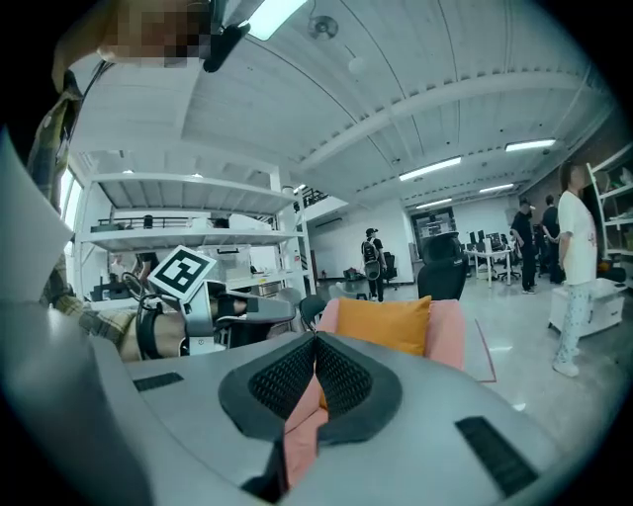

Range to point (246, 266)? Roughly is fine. 117 cm
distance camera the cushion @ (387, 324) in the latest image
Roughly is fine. 46 cm
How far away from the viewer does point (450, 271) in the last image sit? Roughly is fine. 68 cm
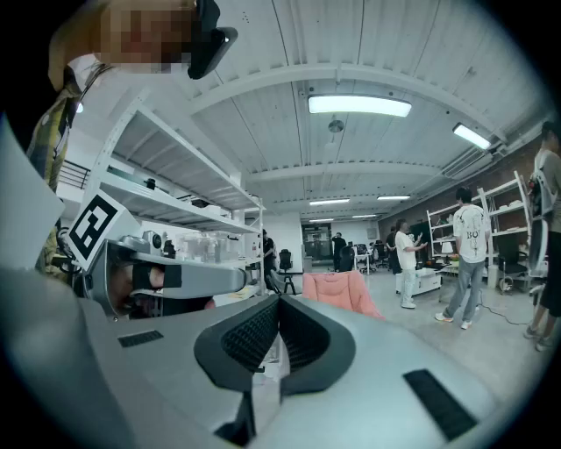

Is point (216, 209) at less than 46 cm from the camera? no
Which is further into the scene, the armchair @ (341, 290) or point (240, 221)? point (240, 221)
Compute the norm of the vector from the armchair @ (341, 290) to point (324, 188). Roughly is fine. 336 cm
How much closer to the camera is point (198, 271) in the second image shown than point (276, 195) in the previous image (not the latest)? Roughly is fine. 136 cm
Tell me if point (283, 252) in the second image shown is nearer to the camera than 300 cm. no
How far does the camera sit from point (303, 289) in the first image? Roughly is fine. 205 cm
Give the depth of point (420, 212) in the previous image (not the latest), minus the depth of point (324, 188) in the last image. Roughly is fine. 69 cm
